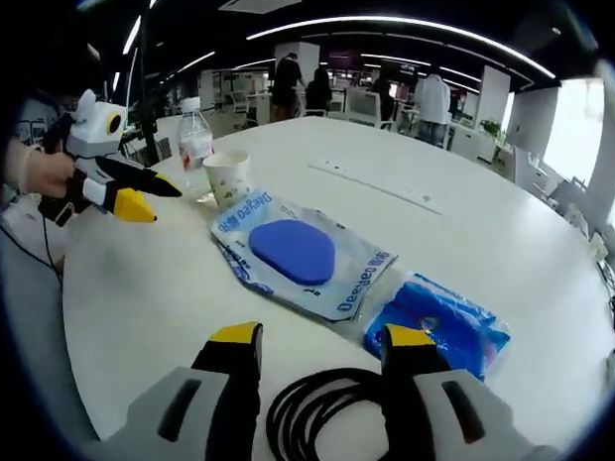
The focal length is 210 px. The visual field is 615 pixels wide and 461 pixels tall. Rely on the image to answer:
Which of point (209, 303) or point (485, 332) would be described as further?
point (209, 303)

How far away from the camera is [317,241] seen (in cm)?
23.8

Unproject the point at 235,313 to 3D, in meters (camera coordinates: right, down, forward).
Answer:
(-0.068, 0.078, 0.178)

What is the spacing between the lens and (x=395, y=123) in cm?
227.7

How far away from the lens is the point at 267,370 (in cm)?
13.9

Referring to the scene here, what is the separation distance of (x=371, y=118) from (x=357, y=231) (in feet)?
7.636

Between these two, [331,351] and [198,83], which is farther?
[198,83]

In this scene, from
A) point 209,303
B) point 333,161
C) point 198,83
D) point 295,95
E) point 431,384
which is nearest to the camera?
point 431,384

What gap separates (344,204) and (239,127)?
15.213ft

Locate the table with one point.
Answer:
(507, 231)

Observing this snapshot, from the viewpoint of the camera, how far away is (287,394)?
0.123m

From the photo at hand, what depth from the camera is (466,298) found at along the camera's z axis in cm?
18.1

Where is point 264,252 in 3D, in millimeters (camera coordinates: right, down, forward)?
(-47, 24, 224)

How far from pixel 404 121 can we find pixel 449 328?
3.376 meters

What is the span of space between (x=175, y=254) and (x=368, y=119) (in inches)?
97.43

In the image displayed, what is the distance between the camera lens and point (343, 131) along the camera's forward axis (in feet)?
2.450

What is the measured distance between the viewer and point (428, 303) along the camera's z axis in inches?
5.92

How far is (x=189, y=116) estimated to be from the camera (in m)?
0.246
